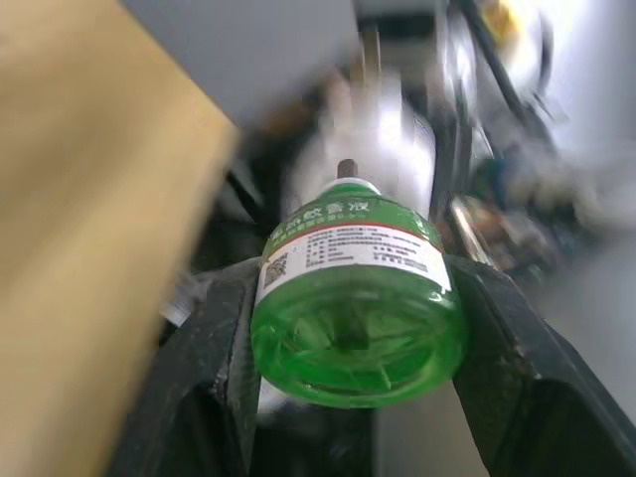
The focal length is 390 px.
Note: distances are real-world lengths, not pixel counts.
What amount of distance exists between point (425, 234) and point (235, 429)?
0.166 feet

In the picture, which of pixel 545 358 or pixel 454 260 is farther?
pixel 454 260

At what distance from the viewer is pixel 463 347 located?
72mm

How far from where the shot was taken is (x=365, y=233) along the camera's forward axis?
2.82 inches

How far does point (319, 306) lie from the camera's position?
0.225 ft

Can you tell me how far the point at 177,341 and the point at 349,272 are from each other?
0.03 m

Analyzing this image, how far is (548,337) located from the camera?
62 millimetres

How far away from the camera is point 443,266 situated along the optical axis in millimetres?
76

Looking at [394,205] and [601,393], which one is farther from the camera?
[394,205]

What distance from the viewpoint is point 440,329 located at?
7.0 centimetres

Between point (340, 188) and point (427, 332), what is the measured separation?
4.3cm

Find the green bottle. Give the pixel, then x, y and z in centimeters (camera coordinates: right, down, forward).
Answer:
(352,299), at (0.6, 1.1, 6.7)

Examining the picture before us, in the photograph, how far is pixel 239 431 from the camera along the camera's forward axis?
0.06 m

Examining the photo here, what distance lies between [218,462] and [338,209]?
0.05 m

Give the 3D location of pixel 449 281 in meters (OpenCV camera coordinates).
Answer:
(0.025, 0.008, 0.073)

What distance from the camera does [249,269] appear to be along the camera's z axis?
0.08m

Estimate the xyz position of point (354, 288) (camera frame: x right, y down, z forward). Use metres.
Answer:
(0.006, 0.009, 0.066)
